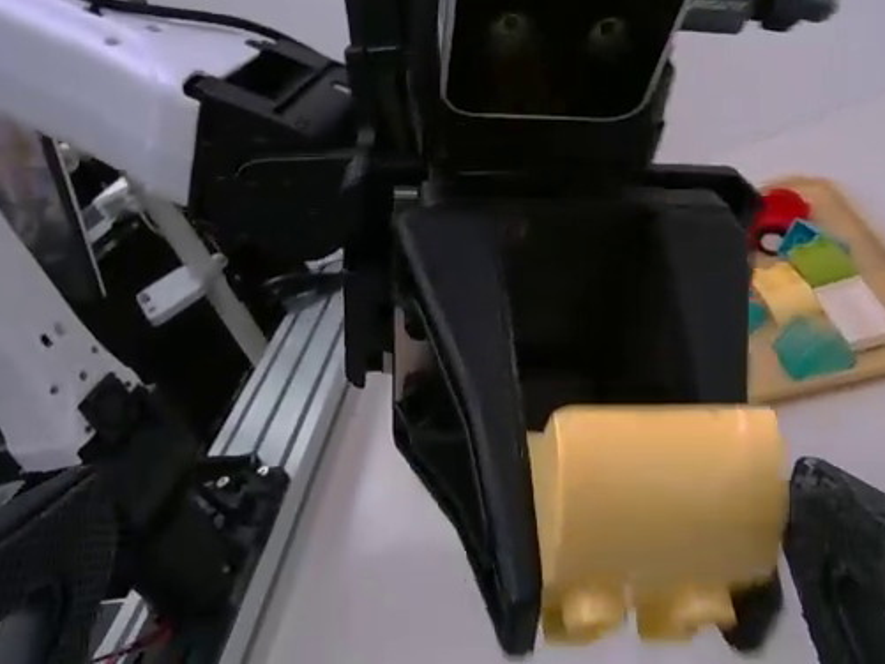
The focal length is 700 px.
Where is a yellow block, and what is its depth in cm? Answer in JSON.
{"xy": [659, 514], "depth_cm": 9.0}
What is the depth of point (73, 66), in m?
0.25
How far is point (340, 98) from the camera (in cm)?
26.4
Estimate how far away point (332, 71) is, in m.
0.28
